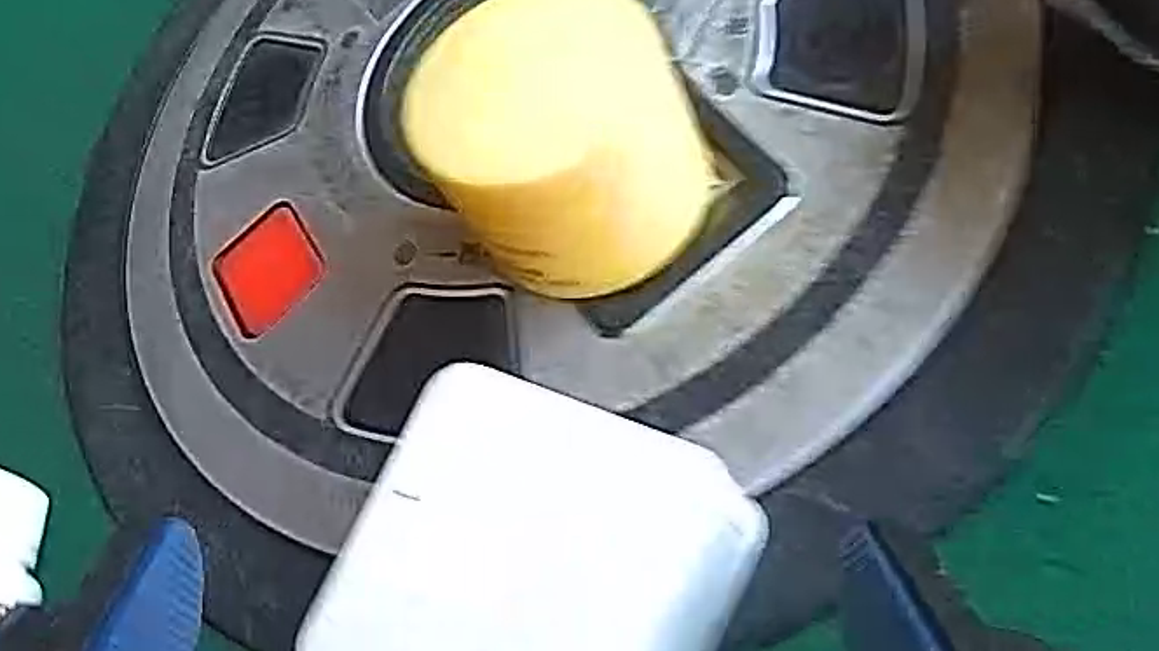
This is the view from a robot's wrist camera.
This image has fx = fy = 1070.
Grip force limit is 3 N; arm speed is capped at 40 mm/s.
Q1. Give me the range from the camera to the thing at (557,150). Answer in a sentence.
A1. From where the picture was taken, the thing at (557,150) is about 149 millimetres away.

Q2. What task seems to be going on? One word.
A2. Grasping

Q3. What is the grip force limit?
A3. The grip force limit is 3 N.

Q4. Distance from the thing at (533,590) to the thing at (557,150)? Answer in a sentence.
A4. The thing at (557,150) and the thing at (533,590) sit about 60 millimetres from each other.

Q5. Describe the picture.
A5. A gripper with blue tips is around a white rounded object, next to a round grey-and-black device with a yellow cylinder on it, over a green surface.

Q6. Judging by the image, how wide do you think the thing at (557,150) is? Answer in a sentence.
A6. The breadth of the thing at (557,150) is about 39 millimetres.

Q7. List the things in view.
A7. Yellow cylinder, white block-like object, round grey-and-black device, blue-tipped gripper, green surface

